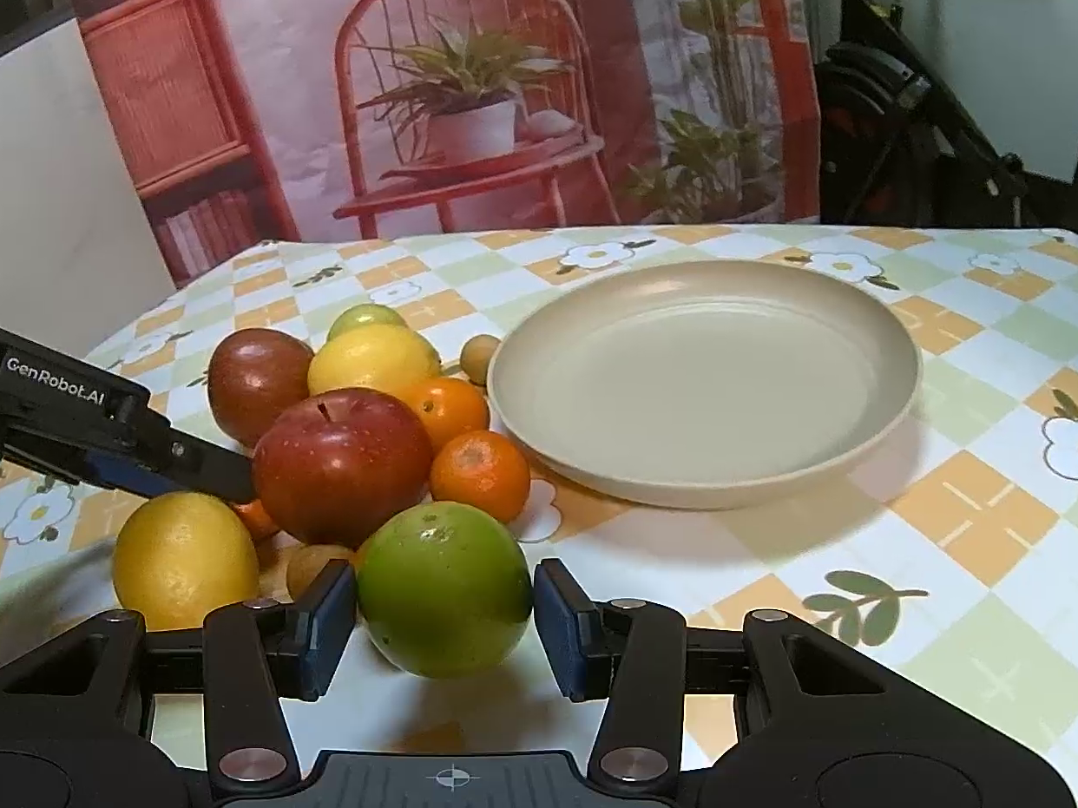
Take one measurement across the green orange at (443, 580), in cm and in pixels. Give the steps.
Real span ~ 4.0 cm
Edges: (434, 501), (454, 678)
Span in pixels = sqrt((454 - 434)**2 + (678 - 501)**2) = 178 px
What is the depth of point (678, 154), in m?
1.044
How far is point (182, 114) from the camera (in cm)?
82.5
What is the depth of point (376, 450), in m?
0.232
